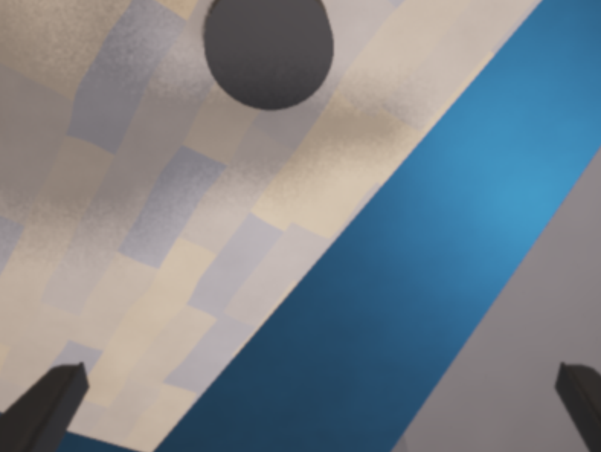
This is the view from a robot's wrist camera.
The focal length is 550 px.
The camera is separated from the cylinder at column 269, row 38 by 228 mm.
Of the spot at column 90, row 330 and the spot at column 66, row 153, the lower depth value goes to the spot at column 66, row 153.
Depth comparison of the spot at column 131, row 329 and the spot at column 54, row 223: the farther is the spot at column 131, row 329.
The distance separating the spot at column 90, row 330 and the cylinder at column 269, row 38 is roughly 232 mm.
